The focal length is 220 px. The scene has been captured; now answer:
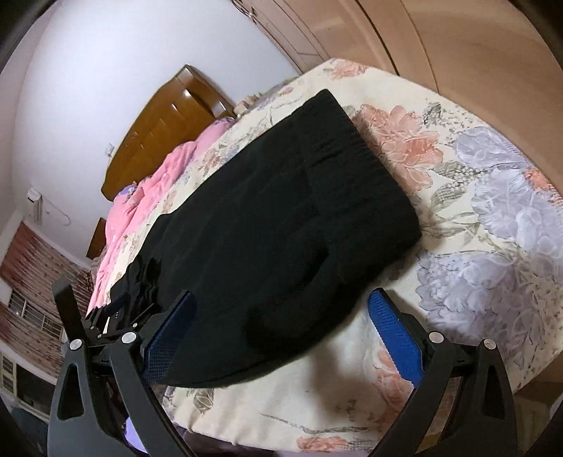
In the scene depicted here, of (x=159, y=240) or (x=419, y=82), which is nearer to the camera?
(x=419, y=82)

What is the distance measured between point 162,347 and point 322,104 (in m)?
0.225

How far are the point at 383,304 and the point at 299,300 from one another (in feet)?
0.168

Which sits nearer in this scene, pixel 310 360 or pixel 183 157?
pixel 310 360

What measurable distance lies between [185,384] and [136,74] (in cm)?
219.3

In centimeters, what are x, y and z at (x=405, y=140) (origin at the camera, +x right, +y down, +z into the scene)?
(10.5, -8.0, 15.3)

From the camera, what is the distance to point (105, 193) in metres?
1.947

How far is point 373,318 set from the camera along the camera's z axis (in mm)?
101

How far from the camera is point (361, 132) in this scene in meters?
0.192

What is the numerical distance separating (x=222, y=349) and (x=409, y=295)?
13.0 centimetres

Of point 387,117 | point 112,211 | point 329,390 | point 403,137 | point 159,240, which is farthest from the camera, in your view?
point 112,211

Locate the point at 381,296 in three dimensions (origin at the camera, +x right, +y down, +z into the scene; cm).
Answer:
(4.9, 3.1, 9.8)

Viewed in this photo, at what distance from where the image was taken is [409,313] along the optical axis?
98mm

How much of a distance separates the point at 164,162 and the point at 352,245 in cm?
177.1

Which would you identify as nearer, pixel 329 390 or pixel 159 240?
pixel 329 390

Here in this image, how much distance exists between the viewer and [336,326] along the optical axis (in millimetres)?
121

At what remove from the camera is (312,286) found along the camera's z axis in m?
0.125

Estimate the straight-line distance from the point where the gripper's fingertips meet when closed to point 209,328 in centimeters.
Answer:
7.7

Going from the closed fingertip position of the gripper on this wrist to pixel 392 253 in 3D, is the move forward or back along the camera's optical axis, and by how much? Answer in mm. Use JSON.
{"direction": "back", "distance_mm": 22}

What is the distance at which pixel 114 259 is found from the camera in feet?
3.581

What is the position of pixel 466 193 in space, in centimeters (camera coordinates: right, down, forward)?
(11.8, -2.6, 10.1)

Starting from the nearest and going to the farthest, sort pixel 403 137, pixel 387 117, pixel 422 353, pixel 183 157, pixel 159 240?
pixel 422 353
pixel 403 137
pixel 387 117
pixel 159 240
pixel 183 157

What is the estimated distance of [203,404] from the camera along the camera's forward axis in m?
0.145

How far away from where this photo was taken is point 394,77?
20.6cm

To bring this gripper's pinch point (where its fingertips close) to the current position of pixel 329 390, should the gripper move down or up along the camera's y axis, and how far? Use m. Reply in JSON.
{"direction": "down", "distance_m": 0.055}

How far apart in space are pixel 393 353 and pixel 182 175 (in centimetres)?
64.4

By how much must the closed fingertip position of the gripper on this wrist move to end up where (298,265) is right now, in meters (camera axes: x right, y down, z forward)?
(0.009, -0.016, 0.008)
